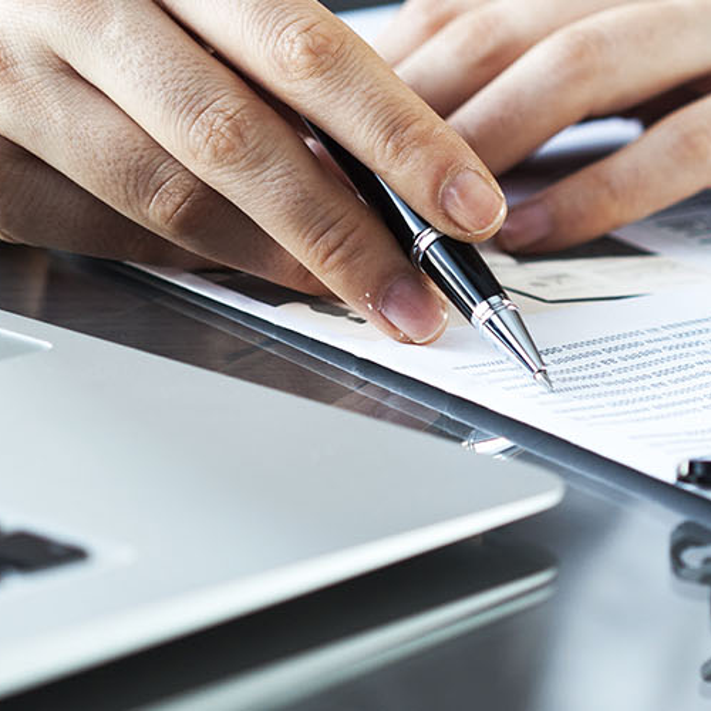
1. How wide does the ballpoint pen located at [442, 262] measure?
0.4 inches
